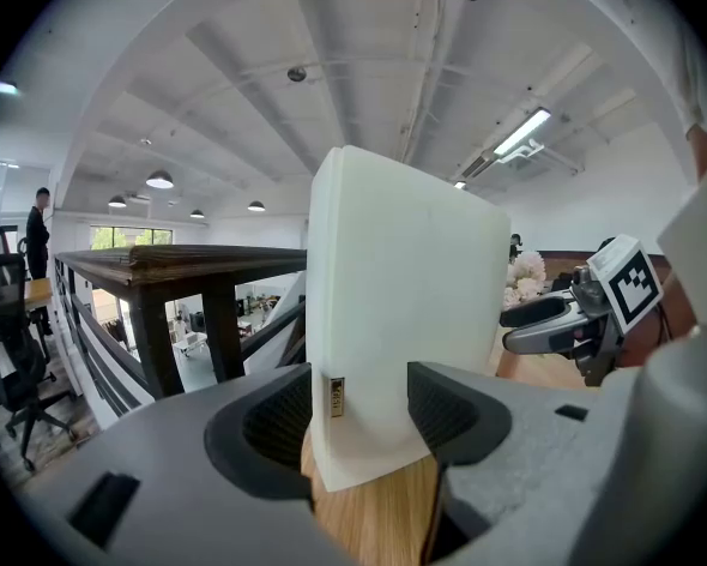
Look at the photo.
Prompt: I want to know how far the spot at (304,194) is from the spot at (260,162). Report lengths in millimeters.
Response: It comes to 1820mm.

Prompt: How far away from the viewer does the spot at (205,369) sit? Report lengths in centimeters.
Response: Its depth is about 386.5cm.

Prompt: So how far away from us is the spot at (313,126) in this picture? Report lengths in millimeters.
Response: The camera is 3083mm from the spot at (313,126).

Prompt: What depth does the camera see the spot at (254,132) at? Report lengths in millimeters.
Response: It's roughly 3070mm from the lens.

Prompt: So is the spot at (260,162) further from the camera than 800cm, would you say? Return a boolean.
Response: false

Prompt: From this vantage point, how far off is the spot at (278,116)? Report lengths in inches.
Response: It's 106.4in away.

